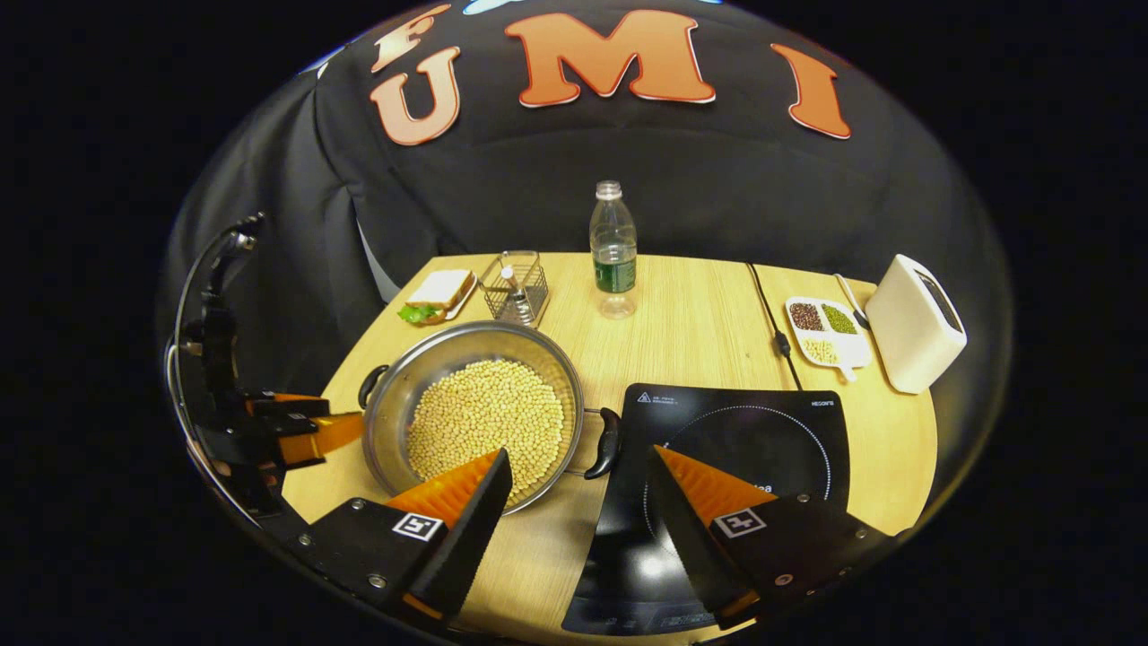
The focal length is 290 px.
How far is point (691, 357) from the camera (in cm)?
36.9
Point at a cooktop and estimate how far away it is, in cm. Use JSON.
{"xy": [735, 449], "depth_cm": 24.5}
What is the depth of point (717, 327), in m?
0.399
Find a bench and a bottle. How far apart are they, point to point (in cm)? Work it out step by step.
Bench: at (691, 332), depth ≈ 40.3 cm
Bottle: at (613, 249), depth ≈ 35.2 cm
Difference in the image plane ≈ 17.2 cm
Depth difference = 40.3 - 35.2 = 5.1 cm
Straight-line distance = √(difference in the image plane² + depth difference²) = √(17.2² + 5.1²) = 17.9 cm
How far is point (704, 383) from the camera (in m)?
0.334
